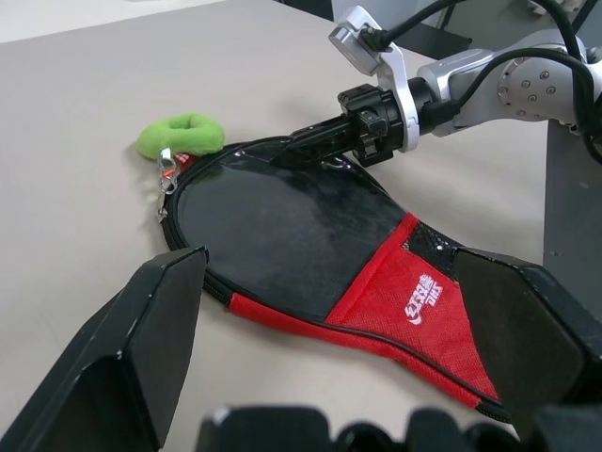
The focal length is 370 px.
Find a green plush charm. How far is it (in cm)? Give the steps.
Pixel: (193, 134)
Endpoints: (138, 139), (223, 131)
Size in pixels = sqrt((223 - 138)^2 + (139 - 131)^2) = 85 px
True size ≈ 6.8 cm
Depth = focal length * true size / size in pixels = 370 * 6.8 / 85 = 29.6 cm
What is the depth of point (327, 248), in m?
0.26
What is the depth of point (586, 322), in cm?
6.3
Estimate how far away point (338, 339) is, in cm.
20.8
